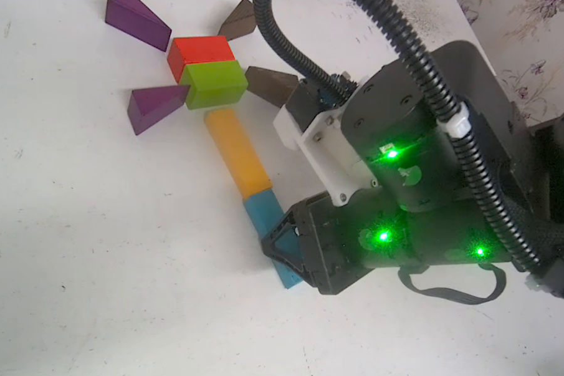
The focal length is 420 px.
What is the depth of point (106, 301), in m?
0.328
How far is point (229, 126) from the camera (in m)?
0.437
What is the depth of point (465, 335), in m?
0.474
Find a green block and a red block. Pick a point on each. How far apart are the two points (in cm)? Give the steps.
Green block: at (216, 80), depth ≈ 41.4 cm
Red block: at (191, 48), depth ≈ 41.4 cm
Offset across the image ≈ 3.8 cm
Depth offset = 41.4 - 41.4 = 0.0 cm
Straight-line distance = √(offset across the image² + depth offset²) = √(3.8² + 0.0²) = 3.8 cm
